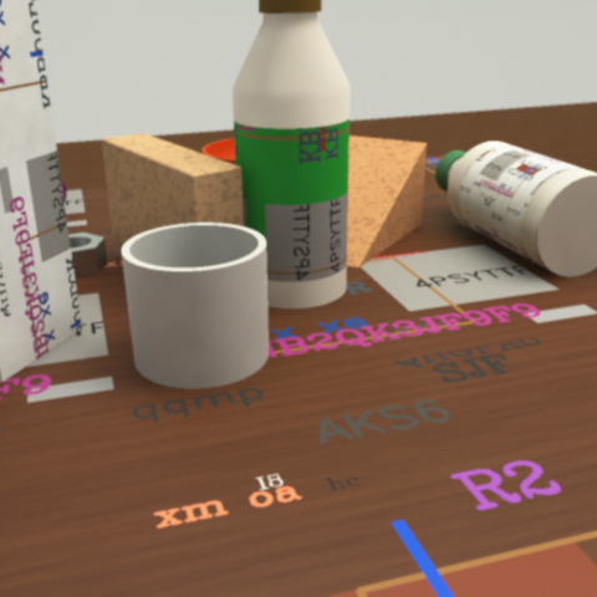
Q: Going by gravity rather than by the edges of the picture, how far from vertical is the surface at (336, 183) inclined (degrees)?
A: 0°
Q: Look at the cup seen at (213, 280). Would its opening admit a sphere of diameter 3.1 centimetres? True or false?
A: True
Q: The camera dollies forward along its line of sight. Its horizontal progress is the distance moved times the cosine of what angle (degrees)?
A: 24°
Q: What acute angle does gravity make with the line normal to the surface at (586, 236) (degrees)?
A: 90°
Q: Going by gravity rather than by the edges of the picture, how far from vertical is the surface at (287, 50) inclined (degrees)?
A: 28°
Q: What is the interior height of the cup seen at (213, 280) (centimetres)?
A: 5.0 centimetres
